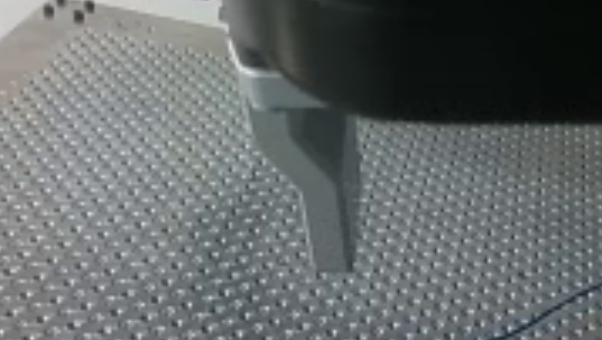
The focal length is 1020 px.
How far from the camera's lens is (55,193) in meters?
0.81

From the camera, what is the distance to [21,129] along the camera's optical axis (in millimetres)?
887

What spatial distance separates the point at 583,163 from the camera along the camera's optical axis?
36.39 inches

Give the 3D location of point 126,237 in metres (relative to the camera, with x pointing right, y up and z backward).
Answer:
(-0.125, -0.049, -0.769)

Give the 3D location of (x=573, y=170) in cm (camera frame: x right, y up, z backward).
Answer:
(24.9, 0.1, -91.5)

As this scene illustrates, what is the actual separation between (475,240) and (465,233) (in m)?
0.01

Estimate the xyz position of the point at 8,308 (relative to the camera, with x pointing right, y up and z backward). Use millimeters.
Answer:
(-186, -90, -693)

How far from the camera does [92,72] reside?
0.98 m

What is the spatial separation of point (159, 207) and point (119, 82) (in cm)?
20.7

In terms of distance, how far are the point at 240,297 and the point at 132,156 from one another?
0.661ft

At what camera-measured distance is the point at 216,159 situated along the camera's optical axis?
2.860 feet

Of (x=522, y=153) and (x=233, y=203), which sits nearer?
(x=233, y=203)

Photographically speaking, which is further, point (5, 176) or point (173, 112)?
point (173, 112)

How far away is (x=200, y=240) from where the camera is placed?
77.3cm

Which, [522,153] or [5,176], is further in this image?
[522,153]

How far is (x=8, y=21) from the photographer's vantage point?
1701 mm

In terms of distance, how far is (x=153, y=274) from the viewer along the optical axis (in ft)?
2.41

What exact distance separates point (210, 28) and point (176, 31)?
0.04 meters

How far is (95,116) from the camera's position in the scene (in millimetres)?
917

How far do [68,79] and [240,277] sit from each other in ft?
1.07

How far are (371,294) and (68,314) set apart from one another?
0.667 feet
